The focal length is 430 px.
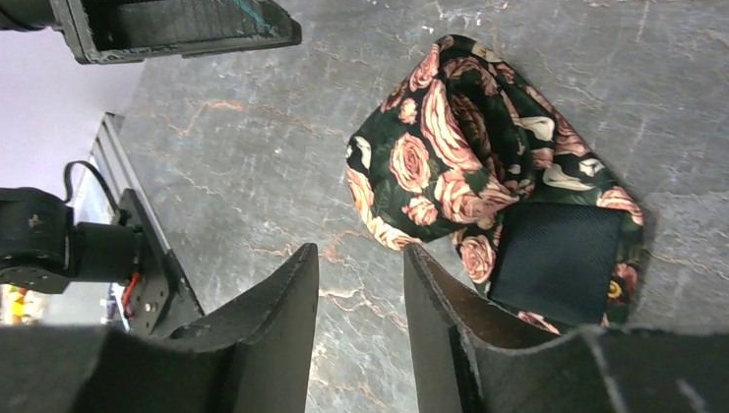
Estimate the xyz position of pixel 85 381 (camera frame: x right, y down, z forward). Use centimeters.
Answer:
(-2.1, 1.3, 3.1)

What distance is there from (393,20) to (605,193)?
176mm

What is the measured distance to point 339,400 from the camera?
0.839ft

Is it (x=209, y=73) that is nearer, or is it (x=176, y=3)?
(x=176, y=3)

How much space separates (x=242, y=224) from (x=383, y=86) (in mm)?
169

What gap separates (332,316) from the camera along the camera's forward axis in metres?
0.271

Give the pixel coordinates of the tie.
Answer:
(482, 162)

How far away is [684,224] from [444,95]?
4.01 inches

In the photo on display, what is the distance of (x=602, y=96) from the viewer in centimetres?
18.4

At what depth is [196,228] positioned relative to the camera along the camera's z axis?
410 mm

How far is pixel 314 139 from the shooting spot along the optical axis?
31.1 centimetres

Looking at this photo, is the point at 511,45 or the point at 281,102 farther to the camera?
the point at 281,102

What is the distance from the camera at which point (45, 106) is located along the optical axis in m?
0.618

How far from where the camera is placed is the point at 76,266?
0.406 m

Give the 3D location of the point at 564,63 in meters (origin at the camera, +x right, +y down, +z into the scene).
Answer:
(0.093, -0.067, 0.197)

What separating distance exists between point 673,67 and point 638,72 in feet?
0.039

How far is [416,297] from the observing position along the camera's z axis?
0.352ft

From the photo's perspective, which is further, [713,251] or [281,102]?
[281,102]
